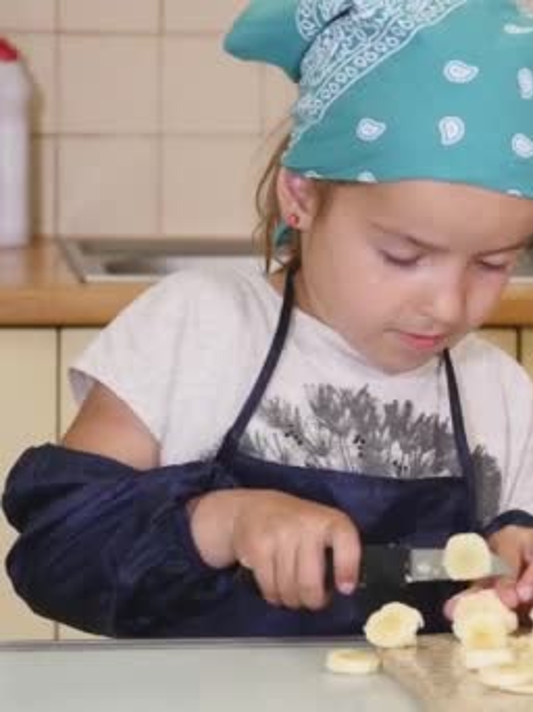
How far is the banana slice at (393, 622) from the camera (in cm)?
140.6
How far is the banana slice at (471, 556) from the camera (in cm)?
147.6
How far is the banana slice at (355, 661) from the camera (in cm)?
139.7
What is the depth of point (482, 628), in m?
1.40
